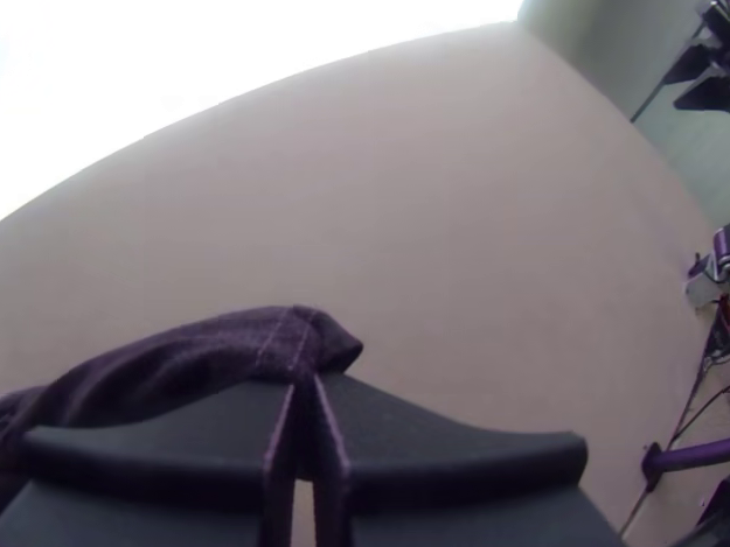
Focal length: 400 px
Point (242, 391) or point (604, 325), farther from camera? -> Point (604, 325)
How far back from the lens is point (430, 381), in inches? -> 15.0 inches
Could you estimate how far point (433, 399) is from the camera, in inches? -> 14.7 inches
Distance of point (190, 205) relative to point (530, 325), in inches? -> 16.0 inches
